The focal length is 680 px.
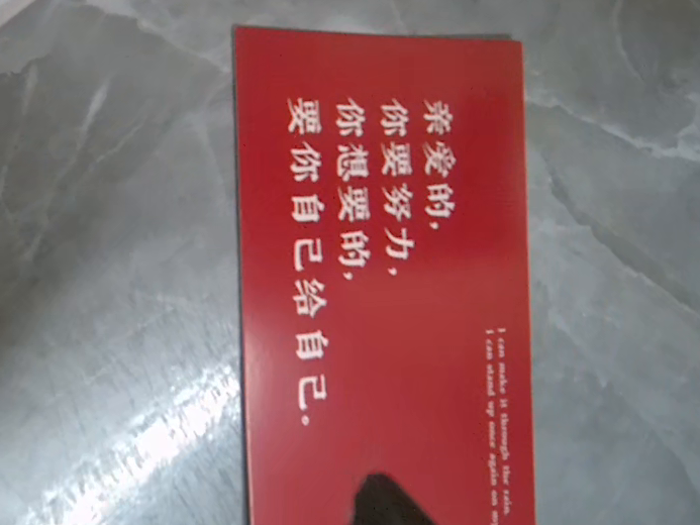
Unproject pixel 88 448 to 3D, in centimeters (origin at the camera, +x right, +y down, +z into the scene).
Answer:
(-5.5, 3.8, 14.4)

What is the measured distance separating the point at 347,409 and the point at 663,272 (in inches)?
5.03

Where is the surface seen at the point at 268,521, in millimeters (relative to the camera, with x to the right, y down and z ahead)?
(-21, 57, 176)

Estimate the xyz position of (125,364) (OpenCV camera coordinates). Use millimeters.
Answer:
(-48, 22, 148)

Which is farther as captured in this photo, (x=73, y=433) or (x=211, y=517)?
(x=211, y=517)

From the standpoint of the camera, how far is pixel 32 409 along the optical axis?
5.31 inches

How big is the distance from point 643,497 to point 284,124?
0.17 m

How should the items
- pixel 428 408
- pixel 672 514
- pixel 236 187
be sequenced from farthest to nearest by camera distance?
pixel 672 514
pixel 428 408
pixel 236 187

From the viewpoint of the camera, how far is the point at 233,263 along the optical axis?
16.4 centimetres

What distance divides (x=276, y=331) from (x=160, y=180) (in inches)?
1.80

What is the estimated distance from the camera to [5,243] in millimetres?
127

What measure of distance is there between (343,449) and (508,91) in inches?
4.15

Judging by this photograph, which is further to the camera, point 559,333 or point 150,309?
point 559,333

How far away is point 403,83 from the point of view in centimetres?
19.3

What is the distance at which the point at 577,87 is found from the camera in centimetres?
23.7

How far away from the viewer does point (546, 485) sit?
0.780 feet

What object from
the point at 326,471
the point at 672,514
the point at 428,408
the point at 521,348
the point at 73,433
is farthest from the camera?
the point at 672,514

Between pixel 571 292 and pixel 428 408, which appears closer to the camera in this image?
pixel 428 408

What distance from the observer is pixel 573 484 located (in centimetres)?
24.5

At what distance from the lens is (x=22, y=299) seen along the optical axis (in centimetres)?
13.1

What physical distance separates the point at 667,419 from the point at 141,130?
19.8cm

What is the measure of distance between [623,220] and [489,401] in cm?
7.4

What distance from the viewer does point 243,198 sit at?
0.16 meters
